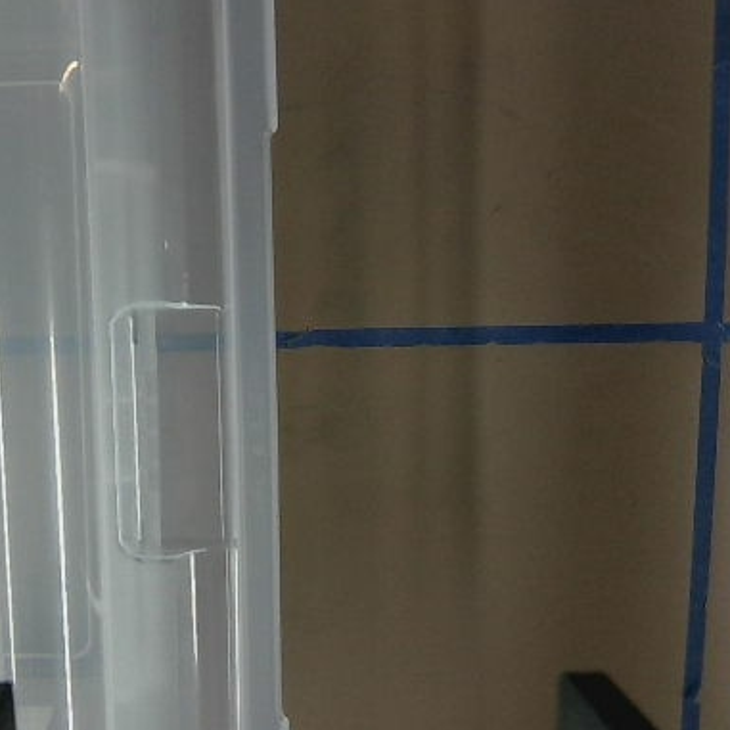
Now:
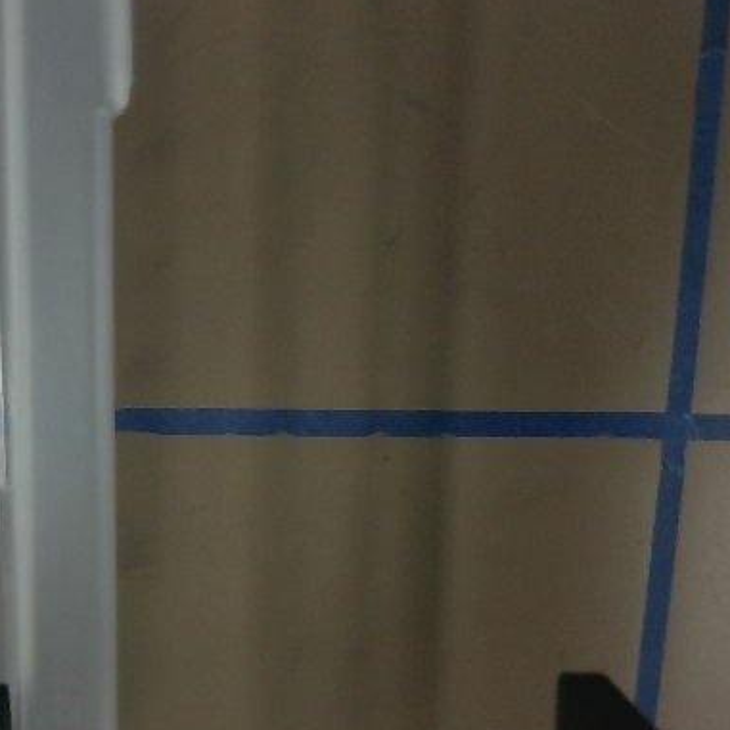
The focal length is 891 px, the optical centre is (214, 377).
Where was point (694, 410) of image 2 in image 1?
[725, 320]
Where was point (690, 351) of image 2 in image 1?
[719, 277]
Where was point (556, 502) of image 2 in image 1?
[624, 390]
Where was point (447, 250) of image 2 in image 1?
[536, 212]
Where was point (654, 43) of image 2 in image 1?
[679, 60]
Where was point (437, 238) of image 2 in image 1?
[528, 204]
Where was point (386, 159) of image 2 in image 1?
[490, 152]
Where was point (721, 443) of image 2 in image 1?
out of view
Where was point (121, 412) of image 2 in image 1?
[312, 333]
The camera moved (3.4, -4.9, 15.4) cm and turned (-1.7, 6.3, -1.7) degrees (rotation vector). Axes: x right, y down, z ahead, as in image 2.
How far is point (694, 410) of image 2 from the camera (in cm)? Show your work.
Same point in image 1: (725, 320)
Lens distortion: small
Corrected for the turn = (725, 320) rotated by (1.7, -6.3, 1.7) degrees = (605, 310)
Shift in y = 310 - 410 = -100 px
Pixels from centre = 310 - 377 = -67 px
Depth = (focal length * move down - pixels from centre * move ahead) / shift = (891 * (-4.9) - (-67) * 15.4) / (-100) = (-4365.9 - (-1031.8)) / (-100) = -3334.1 / (-100) = 33.3 cm
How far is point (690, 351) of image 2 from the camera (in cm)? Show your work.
Same point in image 1: (719, 277)
Lens distortion: small
Corrected for the turn = (719, 277) rotated by (1.7, -6.3, 1.7) degrees = (601, 269)
Shift in x = 601 - 690 = -89 px
Pixels from centre = 601 - 214 = 387 px
Depth = (focal length * move right - pixels from centre * move ahead) / shift = (891 * 3.4 - 387 * 15.4) / (-89) = (3029.4 - 5959.8) / (-89) = -2930.4 / (-89) = 32.9 cm
